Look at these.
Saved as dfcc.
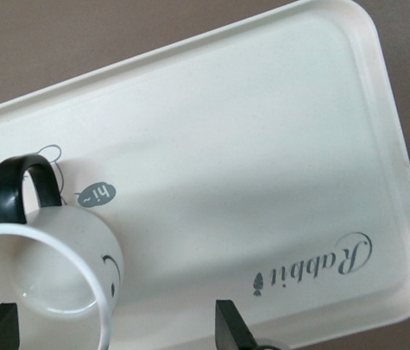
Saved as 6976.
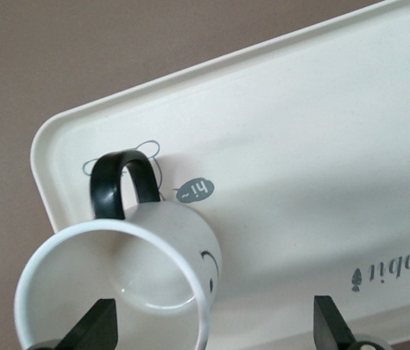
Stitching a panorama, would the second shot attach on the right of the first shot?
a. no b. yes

a. no

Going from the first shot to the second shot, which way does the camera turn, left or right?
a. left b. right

a. left

